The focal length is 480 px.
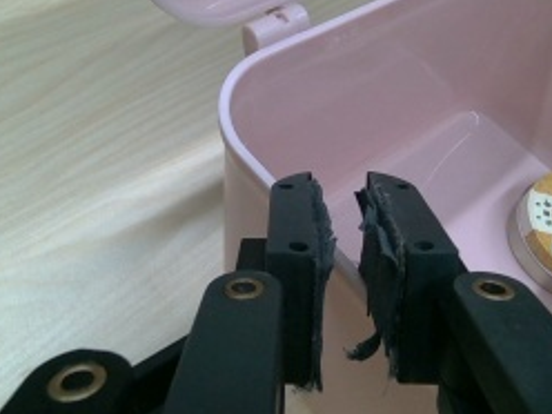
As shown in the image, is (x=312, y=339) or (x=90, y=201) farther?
(x=90, y=201)

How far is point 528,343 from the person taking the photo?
2.33 inches

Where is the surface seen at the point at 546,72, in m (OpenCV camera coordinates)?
(0.151, -0.075, 0.260)

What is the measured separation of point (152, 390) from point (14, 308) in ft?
0.596

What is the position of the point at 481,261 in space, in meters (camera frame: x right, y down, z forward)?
(0.110, 0.029, 0.253)

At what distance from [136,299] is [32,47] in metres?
0.177

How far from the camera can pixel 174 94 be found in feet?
0.955

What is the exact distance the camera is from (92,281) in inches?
9.00

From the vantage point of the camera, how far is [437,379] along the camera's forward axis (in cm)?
8.1

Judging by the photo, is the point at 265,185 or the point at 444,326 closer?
the point at 444,326

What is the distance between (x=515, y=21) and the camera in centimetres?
24.0

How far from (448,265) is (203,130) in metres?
0.222

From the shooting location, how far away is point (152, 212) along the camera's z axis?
250 millimetres

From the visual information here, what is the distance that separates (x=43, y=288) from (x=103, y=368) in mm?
184

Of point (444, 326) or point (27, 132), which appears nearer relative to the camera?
point (444, 326)

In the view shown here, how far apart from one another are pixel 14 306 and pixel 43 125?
10.2 centimetres

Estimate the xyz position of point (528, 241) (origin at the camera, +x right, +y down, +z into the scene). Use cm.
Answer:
(13.0, 1.8, 24.2)

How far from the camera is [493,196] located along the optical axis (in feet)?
0.902

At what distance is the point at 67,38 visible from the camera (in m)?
0.303

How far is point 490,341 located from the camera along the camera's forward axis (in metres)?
0.060

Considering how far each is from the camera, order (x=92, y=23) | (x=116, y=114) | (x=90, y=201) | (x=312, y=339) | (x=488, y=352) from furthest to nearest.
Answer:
(x=92, y=23) → (x=116, y=114) → (x=90, y=201) → (x=312, y=339) → (x=488, y=352)

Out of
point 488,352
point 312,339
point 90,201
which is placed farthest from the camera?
point 90,201

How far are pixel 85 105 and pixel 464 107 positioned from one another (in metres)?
0.229
